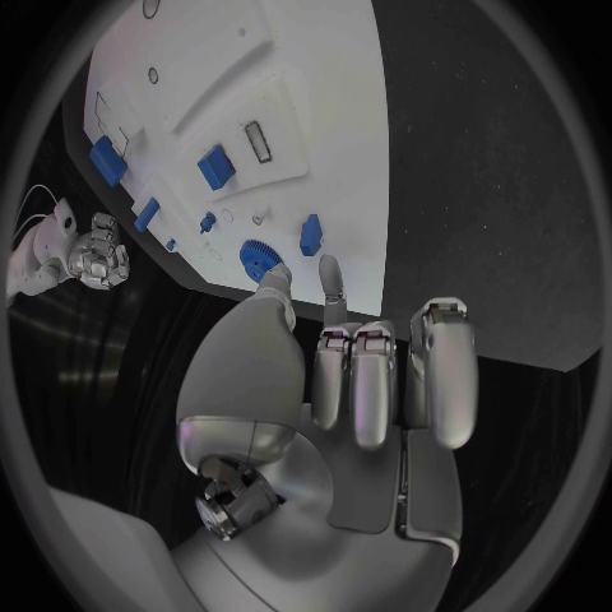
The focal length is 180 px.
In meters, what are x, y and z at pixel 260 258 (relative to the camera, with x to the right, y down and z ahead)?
(-0.052, -0.044, 0.192)

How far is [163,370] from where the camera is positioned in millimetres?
903

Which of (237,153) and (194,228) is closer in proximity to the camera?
(237,153)

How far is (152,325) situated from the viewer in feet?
2.972

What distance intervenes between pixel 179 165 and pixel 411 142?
0.647 ft

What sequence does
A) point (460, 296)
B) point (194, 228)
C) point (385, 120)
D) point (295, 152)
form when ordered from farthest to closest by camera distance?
1. point (194, 228)
2. point (460, 296)
3. point (295, 152)
4. point (385, 120)

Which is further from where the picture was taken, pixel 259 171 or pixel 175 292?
pixel 175 292

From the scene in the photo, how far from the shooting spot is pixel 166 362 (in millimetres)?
923

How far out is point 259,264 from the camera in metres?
0.196

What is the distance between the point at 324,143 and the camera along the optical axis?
0.286 ft

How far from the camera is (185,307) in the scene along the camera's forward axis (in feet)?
3.495

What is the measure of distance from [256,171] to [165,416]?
1.280 metres

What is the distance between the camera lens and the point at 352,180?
10.0 cm

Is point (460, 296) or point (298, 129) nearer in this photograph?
point (298, 129)

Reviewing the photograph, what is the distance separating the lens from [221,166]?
101 millimetres

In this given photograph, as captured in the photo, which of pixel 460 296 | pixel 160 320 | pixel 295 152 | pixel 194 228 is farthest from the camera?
pixel 160 320

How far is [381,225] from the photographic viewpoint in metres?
0.118

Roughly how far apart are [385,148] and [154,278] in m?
1.328

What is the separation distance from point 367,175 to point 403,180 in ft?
0.079

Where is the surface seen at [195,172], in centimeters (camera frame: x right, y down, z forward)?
(-10.2, -9.9, 12.3)

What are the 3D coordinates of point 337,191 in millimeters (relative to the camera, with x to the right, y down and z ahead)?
(21, -64, 111)

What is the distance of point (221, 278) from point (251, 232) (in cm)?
18.4

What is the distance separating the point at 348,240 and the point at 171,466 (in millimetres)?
1324
